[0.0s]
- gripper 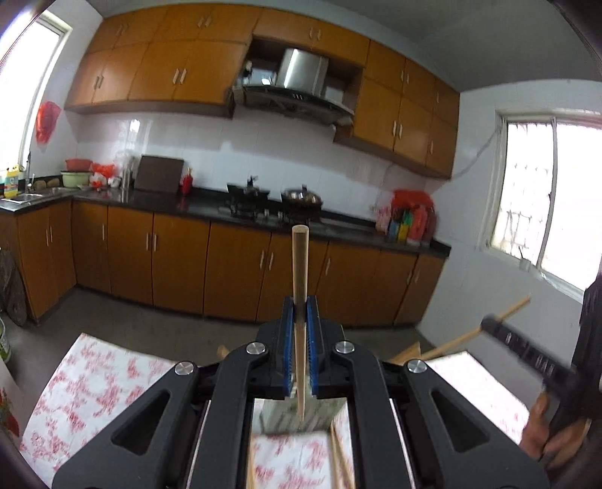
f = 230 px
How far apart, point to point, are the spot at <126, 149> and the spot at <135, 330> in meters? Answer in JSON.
{"result_m": 1.50}

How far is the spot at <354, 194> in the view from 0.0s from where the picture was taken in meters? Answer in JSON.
{"result_m": 2.05}

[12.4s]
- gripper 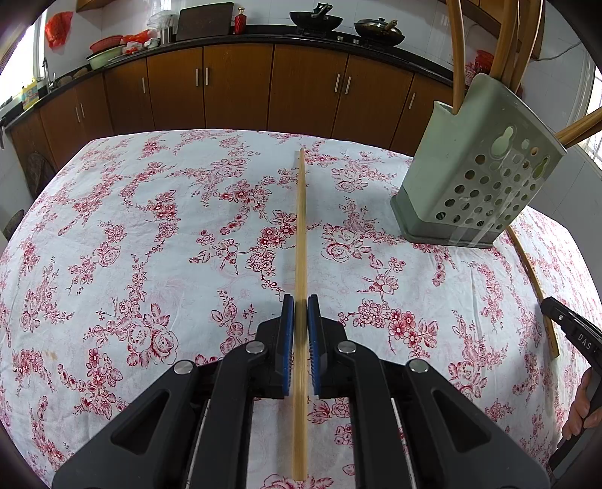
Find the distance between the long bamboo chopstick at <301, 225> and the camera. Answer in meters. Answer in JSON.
{"result_m": 0.17}

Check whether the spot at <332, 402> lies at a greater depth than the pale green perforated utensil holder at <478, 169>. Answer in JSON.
{"result": false}

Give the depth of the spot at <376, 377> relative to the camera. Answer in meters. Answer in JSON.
{"result_m": 0.06}

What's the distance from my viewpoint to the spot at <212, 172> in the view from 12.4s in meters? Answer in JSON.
{"result_m": 0.20}

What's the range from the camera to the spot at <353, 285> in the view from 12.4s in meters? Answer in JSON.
{"result_m": 0.14}

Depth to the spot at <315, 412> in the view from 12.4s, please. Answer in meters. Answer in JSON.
{"result_m": 0.09}

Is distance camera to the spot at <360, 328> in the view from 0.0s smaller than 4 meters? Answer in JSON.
{"result": true}

